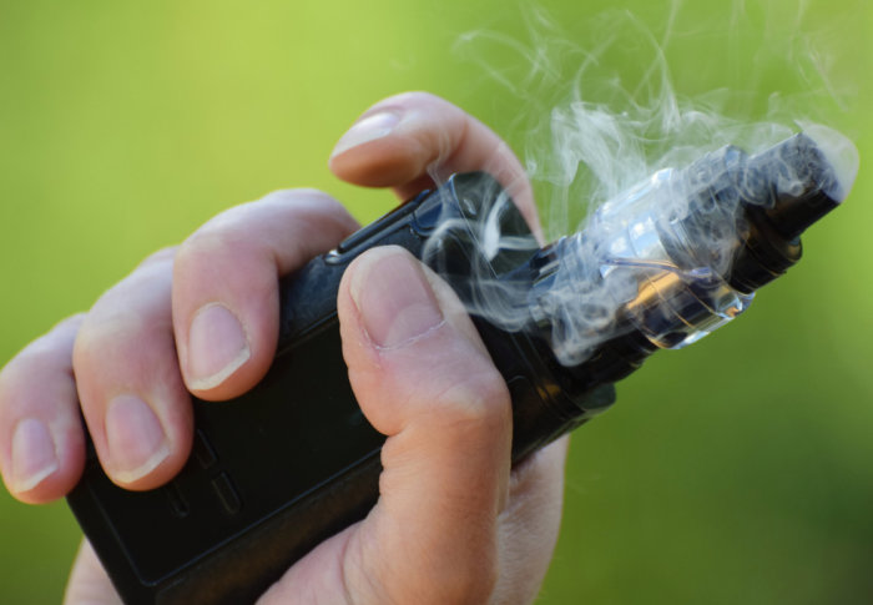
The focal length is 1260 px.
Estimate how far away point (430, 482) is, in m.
0.19
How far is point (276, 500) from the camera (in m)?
0.21
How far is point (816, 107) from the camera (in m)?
0.20
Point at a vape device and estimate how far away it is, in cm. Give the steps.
Pixel: (524, 327)
Edges: (100, 551), (848, 146)
Size in pixels = √((848 - 100)² + (551 - 146)²) = 851 px
True size ≈ 13.7 cm
Distance from the camera = focal length · true size / size in pixels = 1260 · 13.7 / 851 = 20.3 cm
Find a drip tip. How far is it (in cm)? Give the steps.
Pixel: (802, 179)
Edges: (765, 210), (848, 140)
Size in pixels = √((848 - 765)² + (210 - 140)²) = 109 px
True size ≈ 1.5 cm
Distance from the camera = focal length · true size / size in pixels = 1260 · 1.5 / 109 = 17.3 cm
